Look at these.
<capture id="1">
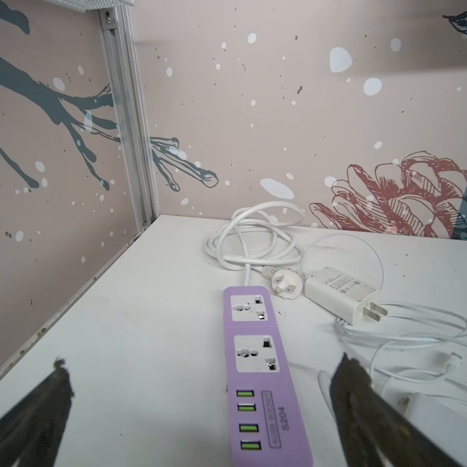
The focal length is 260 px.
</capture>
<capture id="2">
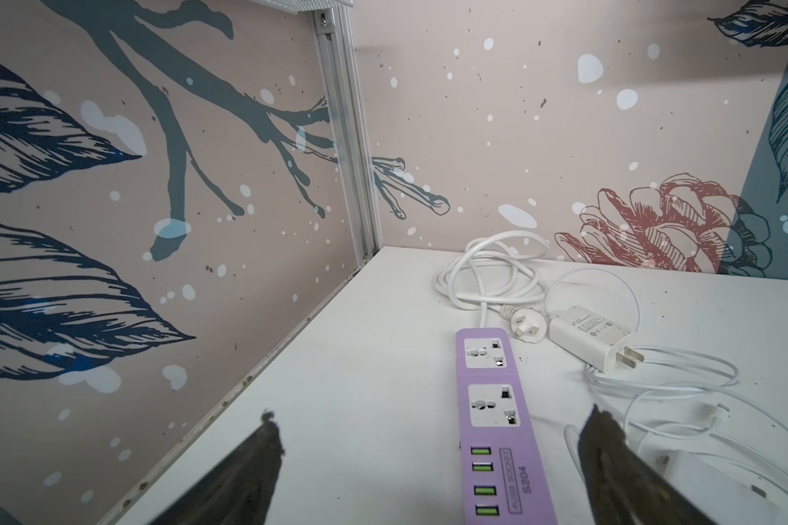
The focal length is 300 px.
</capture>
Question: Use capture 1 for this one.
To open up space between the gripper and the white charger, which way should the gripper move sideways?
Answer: Left.

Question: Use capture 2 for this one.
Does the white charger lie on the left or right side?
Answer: Right.

